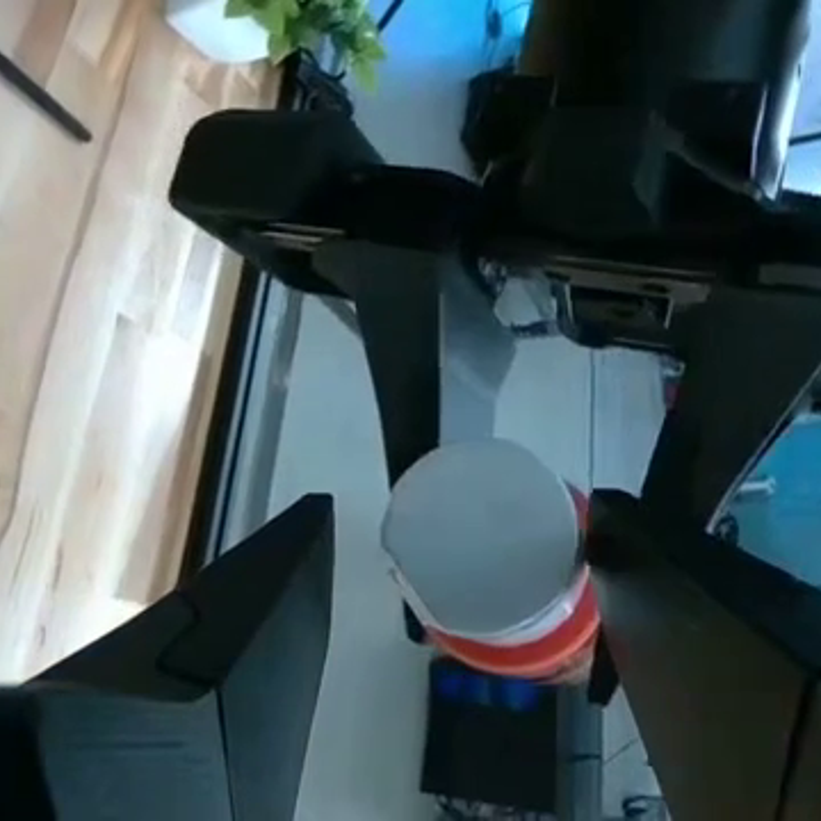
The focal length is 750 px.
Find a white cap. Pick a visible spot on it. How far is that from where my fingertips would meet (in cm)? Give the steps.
Where the fingertips would meet: pixel (479, 531), depth ~ 10.9 cm
White cap: pixel (480, 527), depth ~ 10.2 cm
Forward = object depth - fingertip depth = 10.2 - 10.9 = -0.7 cm
Right of the fingertips ~ 0.0 cm
Down from the fingertips ~ -0.2 cm
Straight-line distance = sqrt(forward**2 + right**2 + down**2) = sqrt((-0.7)**2 + 0.0**2 + (-0.2)**2) = 0.7 cm
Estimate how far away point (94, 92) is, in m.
0.445
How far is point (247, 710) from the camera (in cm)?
6.6
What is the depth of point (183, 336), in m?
0.501
